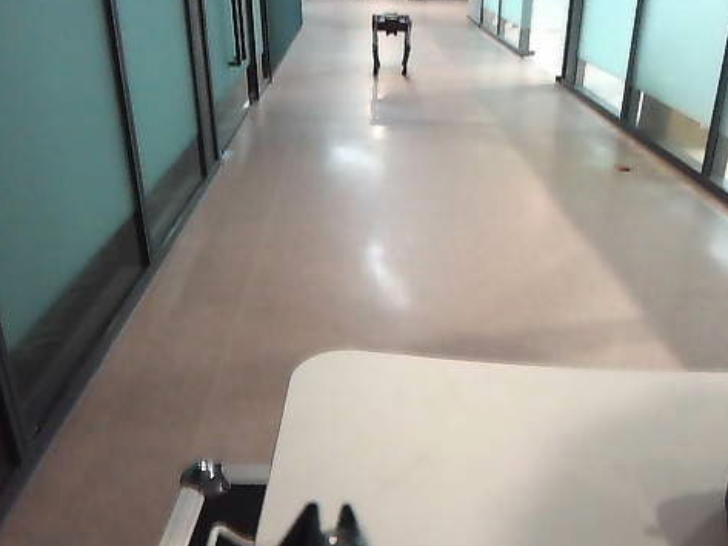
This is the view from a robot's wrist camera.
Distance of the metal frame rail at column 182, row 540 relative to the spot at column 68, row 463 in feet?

Best guess: 3.2 ft.

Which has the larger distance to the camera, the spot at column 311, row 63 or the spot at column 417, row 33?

I'd go with the spot at column 417, row 33.

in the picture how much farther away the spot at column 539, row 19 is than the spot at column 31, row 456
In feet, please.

Just about 13.1 ft.

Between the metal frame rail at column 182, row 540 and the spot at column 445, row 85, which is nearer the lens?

The metal frame rail at column 182, row 540 is in front.

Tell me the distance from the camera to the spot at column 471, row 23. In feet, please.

It's about 23.9 ft away.

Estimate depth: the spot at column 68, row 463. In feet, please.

Roughly 5.0 ft from the viewpoint.

